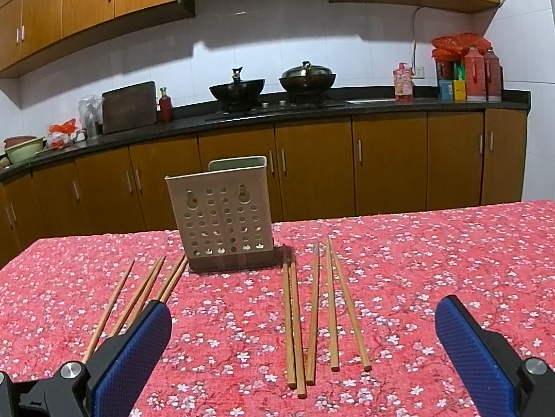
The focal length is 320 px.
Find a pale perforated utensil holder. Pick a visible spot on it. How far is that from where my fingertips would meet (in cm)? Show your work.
Where the fingertips would meet: at (306, 297), depth ~ 12.9 cm
Pale perforated utensil holder: at (220, 206), depth ~ 40.4 cm
Ahead = object depth - fingertip depth = 40.4 - 12.9 = 27.5 cm
Right of the fingertips ~ -11.0 cm
Down from the fingertips ~ -4.1 cm
Straight-line distance = sqrt(ahead**2 + right**2 + down**2) = sqrt(27.5**2 + (-11.0)**2 + (-4.1)**2) = 29.9 cm
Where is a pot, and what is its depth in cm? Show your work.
Location: (305, 82)
Edges: (290, 95), (328, 68)
Span in the image = sqrt((328 - 290)**2 + (95 - 68)**2) = 47 px
Real span ~ 25.7 cm
Depth = focal length * real span / span in the image = 320 * 25.7 / 47 = 175.0 cm
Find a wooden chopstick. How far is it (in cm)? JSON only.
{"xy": [102, 322], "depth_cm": 31.8}
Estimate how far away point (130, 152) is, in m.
1.45
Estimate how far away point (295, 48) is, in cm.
188.5
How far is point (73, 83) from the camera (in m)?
1.77
